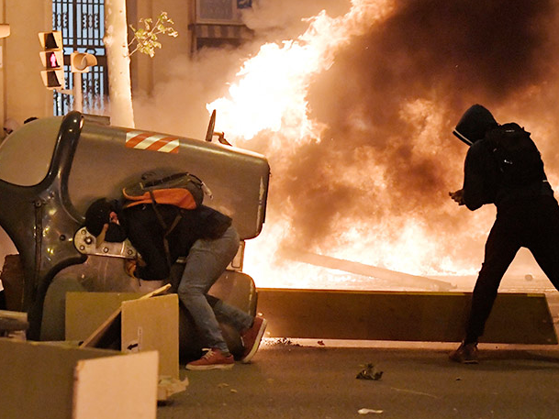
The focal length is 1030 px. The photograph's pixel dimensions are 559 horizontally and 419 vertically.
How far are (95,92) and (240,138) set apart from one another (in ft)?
21.0

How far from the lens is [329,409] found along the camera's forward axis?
5329 millimetres

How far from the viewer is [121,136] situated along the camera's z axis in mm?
6473

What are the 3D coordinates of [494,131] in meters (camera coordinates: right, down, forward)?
(1.47, -0.53, 7.06)

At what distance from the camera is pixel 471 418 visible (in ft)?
16.8

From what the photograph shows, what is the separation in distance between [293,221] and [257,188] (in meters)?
8.92

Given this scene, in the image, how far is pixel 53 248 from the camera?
6296mm

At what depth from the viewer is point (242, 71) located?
1766 cm

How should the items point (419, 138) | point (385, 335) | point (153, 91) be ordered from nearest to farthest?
point (385, 335) < point (419, 138) < point (153, 91)

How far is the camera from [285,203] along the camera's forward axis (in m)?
16.0

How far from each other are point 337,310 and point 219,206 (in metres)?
1.46

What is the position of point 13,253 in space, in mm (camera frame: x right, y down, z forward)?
(-1879, 311, 7282)

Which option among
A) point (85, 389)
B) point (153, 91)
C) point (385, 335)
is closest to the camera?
point (85, 389)

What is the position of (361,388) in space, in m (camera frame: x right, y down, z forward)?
(0.48, 1.04, 6.01)

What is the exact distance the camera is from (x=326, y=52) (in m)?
16.2

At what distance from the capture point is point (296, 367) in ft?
22.5

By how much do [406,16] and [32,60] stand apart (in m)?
7.73

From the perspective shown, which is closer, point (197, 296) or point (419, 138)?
point (197, 296)

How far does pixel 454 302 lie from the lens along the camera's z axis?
7.54m

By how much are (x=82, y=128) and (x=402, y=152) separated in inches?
393

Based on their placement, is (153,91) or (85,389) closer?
(85,389)

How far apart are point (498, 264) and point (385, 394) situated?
1.58 metres
